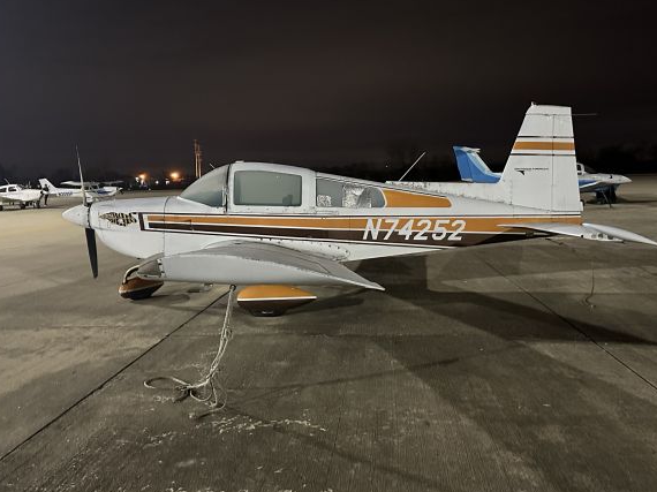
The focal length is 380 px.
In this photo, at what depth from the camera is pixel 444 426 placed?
2734 millimetres

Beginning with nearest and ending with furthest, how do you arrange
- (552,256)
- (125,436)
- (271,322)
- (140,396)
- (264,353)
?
1. (125,436)
2. (140,396)
3. (264,353)
4. (271,322)
5. (552,256)

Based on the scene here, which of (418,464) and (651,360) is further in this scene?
(651,360)

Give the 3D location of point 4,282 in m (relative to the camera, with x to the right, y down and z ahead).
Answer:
(-5.88, 0.68, 7.04)

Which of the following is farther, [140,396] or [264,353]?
[264,353]

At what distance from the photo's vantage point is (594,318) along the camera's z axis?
4.75 metres

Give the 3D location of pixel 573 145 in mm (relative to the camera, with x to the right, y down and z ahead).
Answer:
(3524, -1437, 5394)

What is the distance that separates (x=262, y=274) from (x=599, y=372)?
131 inches

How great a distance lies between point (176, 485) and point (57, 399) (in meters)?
1.70

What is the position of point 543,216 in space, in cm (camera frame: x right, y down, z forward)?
(317, -44, 552)

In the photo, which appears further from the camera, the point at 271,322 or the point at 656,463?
the point at 271,322

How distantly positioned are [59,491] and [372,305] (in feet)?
12.9

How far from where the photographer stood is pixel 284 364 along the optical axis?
12.3ft

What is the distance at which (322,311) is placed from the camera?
17.2 ft

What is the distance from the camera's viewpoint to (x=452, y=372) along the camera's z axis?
350cm

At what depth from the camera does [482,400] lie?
3049 mm

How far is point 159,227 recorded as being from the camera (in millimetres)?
5296

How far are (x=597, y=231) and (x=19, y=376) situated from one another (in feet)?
21.2

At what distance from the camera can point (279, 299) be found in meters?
4.61

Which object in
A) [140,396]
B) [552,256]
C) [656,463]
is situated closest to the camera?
[656,463]

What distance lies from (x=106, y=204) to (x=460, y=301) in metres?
5.38

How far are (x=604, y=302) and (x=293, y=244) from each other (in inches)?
178

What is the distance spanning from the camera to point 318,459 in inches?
96.8
